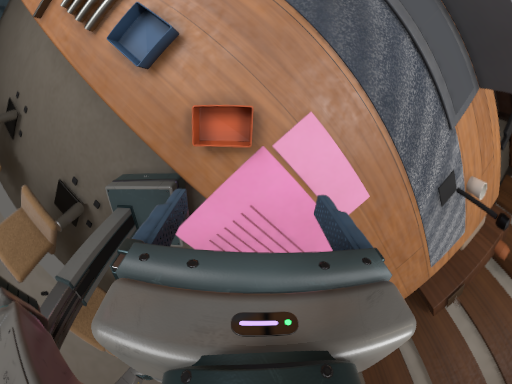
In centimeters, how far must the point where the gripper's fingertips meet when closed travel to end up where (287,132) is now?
33.4

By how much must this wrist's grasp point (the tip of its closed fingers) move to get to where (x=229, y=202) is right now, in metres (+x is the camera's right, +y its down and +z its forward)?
(-0.069, 0.020, 0.362)

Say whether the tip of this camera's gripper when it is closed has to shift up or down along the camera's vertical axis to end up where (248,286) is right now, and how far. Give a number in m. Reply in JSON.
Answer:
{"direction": "down", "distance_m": 0.023}

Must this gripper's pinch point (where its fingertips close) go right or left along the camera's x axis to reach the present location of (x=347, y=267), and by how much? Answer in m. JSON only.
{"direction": "right", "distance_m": 0.040}

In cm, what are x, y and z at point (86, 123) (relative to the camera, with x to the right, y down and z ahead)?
(-130.6, -52.8, 104.0)

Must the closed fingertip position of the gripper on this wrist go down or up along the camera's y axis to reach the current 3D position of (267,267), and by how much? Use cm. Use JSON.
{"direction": "down", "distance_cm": 1.9}

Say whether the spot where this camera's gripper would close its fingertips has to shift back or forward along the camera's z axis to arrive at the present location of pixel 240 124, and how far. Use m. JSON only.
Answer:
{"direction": "forward", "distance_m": 0.276}

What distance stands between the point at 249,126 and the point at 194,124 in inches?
5.05

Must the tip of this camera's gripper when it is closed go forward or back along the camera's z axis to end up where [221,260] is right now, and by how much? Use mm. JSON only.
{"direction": "back", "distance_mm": 94}

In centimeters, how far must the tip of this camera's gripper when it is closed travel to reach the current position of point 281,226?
41.9

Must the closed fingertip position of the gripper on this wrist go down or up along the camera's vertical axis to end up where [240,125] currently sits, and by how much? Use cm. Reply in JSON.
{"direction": "up", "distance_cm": 16.5}

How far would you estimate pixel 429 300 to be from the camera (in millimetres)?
1357

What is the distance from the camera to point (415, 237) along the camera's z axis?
0.637 m

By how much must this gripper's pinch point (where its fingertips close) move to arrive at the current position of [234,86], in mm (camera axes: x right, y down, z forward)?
(-46, -251, 240)

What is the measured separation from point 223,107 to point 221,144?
92 millimetres

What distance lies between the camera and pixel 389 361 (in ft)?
4.906

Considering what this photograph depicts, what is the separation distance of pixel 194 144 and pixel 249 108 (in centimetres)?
15.0

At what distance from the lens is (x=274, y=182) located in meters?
0.505

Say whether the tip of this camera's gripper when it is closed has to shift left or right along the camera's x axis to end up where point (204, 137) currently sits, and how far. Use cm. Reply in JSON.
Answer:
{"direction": "left", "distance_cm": 12.1}

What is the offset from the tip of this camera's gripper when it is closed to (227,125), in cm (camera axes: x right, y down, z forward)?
(-6.4, -16.5, 27.6)
